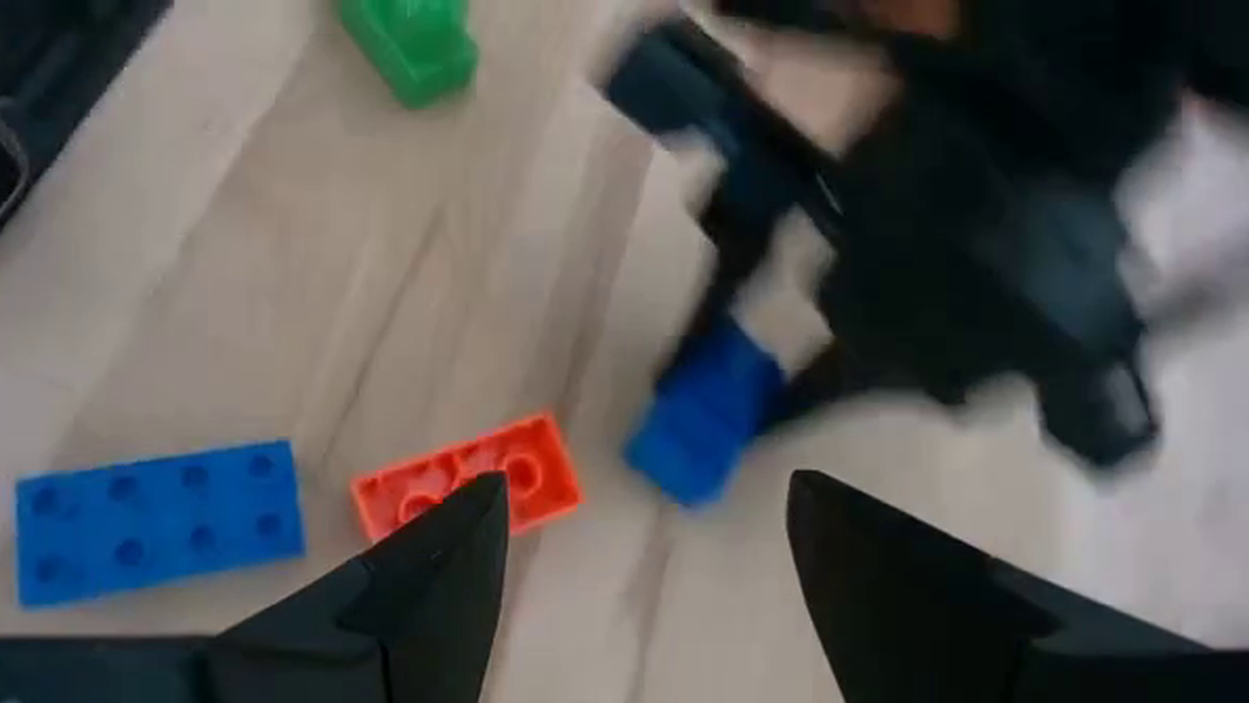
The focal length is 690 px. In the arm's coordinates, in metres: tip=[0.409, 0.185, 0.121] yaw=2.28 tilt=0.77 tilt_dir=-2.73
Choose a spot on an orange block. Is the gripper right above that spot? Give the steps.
Orange block: at (546, 481)
Where the gripper would land: (511, 572)
Gap right in the picture ≈ 0.007 m
Gap up in the picture ≈ 0.026 m
Picture right, in the arm's axes = (cos(yaw), sin(yaw)) = (cos(2.28), sin(2.28)) = (-0.651, 0.759)
Picture up, in the arm's axes = (-sin(yaw), cos(yaw)) = (-0.759, -0.651)
Move = gap right × picture right + gap up × picture up = 0.007 × (-0.651, 0.759) + 0.026 × (-0.759, -0.651) = (-0.024, -0.012) m
Target = tip + move = (0.409, 0.185) + (-0.024, -0.012) = (0.385, 0.173) m
Distance to move = √((-0.024)² + (-0.012)²) = 0.027 m
Lined up (within 0.02 m)? 0.027 ≥ 0.02, so no
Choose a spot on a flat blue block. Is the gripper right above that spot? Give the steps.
Flat blue block: at (156, 517)
Where the gripper would land: (511, 572)
Gap right in the picture ≈ -0.096 m
Gap up in the picture ≈ 0.008 m
Picture right, in the arm's axes = (cos(yaw), sin(yaw)) = (cos(2.28), sin(2.28)) = (-0.651, 0.759)
Picture up, in the arm's axes = (-sin(yaw), cos(yaw)) = (-0.759, -0.651)
Move = gap right × picture right + gap up × picture up = -0.096 × (-0.651, 0.759) + 0.008 × (-0.759, -0.651) = (0.056, -0.078) m
Target = tip + move = (0.409, 0.185) + (0.056, -0.078) = (0.465, 0.107) m
Distance to move = √(0.056² + (-0.078)²) = 0.096 m
Lined up (within 0.02 m)? 0.096 ≥ 0.02, so no
